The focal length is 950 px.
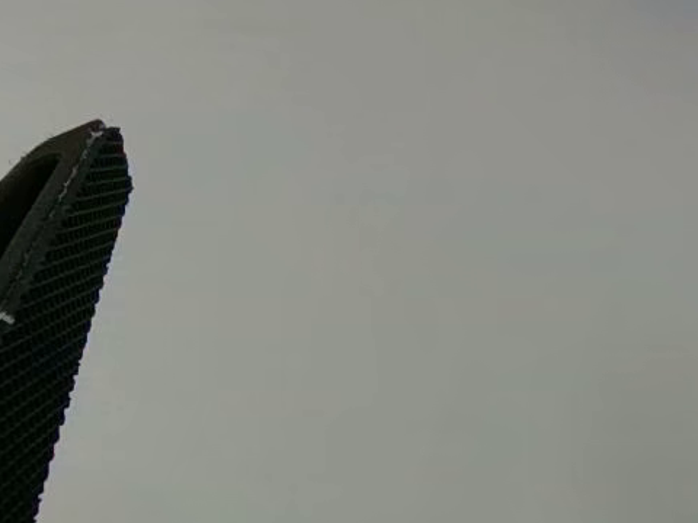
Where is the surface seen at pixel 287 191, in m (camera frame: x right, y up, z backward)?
(-0.022, 0.026, -0.342)

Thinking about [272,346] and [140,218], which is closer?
[272,346]

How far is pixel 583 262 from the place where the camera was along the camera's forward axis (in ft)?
1.01

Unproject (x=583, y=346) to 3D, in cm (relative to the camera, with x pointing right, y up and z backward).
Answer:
(7.0, -2.5, -28.0)

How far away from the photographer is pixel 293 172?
351 millimetres

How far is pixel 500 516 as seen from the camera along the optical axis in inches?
9.51

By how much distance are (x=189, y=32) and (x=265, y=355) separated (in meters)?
0.20

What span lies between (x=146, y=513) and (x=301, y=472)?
0.04 meters

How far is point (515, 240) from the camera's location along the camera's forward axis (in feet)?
1.03

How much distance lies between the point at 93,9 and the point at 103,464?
0.864ft

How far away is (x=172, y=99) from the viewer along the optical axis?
390 mm

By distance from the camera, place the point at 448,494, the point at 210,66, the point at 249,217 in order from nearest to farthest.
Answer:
the point at 448,494 → the point at 249,217 → the point at 210,66

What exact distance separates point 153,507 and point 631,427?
0.13 meters

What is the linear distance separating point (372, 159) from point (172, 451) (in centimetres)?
13.8

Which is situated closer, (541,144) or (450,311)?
(450,311)

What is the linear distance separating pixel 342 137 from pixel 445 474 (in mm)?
155

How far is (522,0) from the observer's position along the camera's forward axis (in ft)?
1.43

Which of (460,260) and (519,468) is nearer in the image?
(519,468)

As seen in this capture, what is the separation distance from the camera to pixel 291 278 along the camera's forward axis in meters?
0.31

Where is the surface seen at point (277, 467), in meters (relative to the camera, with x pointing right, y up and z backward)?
(-0.019, -0.054, -0.257)

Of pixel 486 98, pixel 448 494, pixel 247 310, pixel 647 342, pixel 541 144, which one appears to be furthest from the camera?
pixel 486 98

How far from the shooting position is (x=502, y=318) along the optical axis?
291mm

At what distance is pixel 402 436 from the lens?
0.26m
